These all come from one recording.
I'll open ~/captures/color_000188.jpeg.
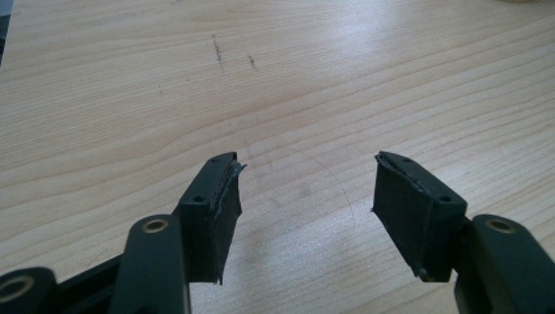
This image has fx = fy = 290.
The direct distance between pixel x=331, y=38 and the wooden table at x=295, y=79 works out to 48 mm.
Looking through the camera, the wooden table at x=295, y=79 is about 186 mm away.
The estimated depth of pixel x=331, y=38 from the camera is 205 mm.
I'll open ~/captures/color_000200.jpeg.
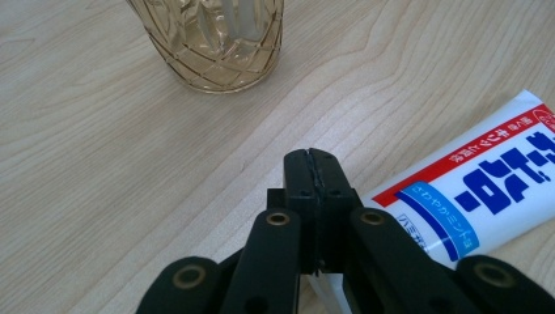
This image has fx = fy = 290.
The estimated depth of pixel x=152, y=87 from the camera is 166 mm.
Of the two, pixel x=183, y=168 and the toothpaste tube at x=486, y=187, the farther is pixel x=183, y=168.
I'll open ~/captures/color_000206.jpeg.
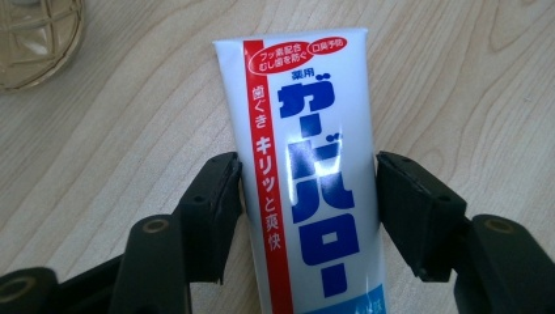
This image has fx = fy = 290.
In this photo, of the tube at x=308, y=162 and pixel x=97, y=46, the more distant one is pixel x=97, y=46.
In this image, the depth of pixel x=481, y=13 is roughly 128 mm.
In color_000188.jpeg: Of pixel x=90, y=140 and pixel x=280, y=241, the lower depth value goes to pixel x=280, y=241.
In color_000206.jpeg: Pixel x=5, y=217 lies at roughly 109 mm from the camera.
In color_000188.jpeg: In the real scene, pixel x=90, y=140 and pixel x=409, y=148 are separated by 184 mm, point to point.
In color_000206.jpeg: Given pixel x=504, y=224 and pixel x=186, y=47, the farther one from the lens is pixel x=186, y=47.
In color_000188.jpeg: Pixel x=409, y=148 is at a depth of 157 mm.
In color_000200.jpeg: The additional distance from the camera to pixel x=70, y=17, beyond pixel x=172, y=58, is 44 mm.
